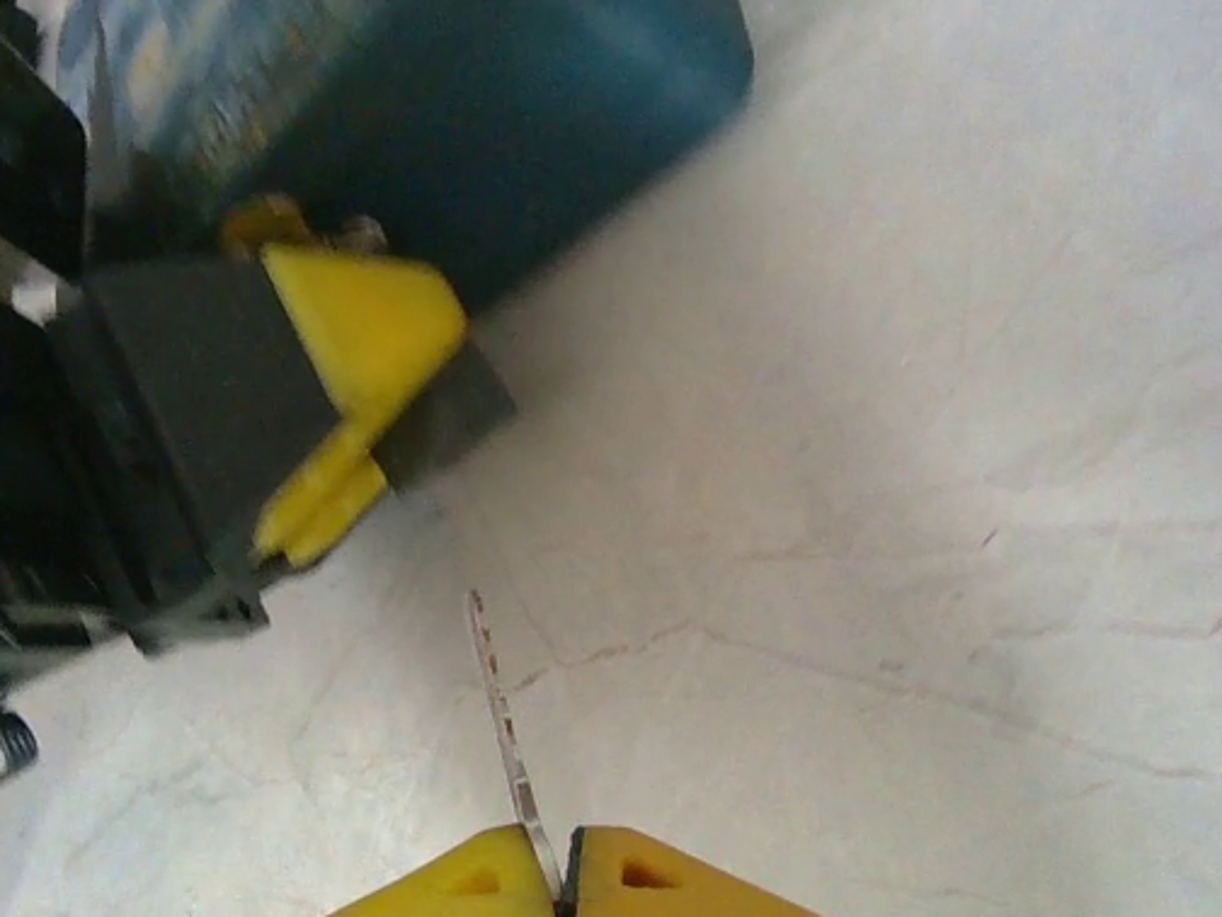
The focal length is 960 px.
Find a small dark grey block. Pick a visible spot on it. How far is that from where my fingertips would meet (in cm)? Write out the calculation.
Where the fingertips would meet: at (564, 889), depth ≈ 9.3 cm
Small dark grey block: at (444, 420), depth ≈ 19.9 cm
Forward = object depth − fingertip depth = 19.9 − 9.3 = 10.6 cm
Right of the fingertips ≈ -2.3 cm
Down from the fingertips ≈ -5.8 cm
Straight-line distance = √(forward² + right² + down²) = √(10.6² + (-2.3)² + (-5.8)²) = 12.3 cm
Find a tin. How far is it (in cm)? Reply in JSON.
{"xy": [488, 90], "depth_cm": 17.8}
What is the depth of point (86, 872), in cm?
35.1
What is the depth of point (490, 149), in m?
0.191
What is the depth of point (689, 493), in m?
0.201
